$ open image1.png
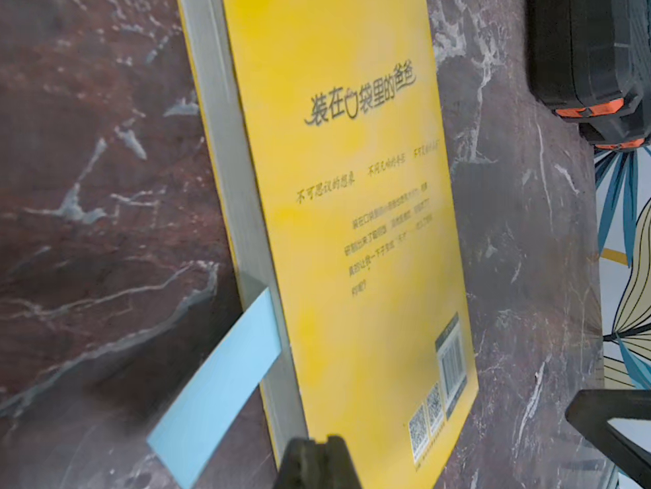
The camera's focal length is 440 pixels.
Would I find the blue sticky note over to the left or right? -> Left
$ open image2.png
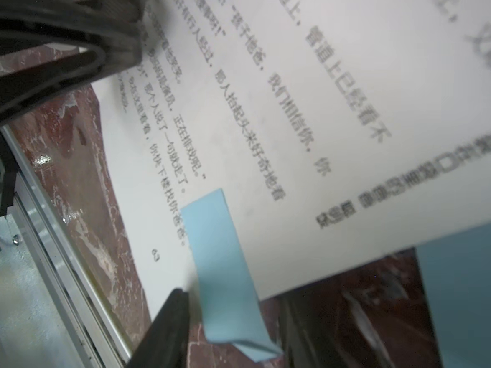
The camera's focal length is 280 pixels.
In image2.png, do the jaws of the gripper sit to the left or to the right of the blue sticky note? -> Left
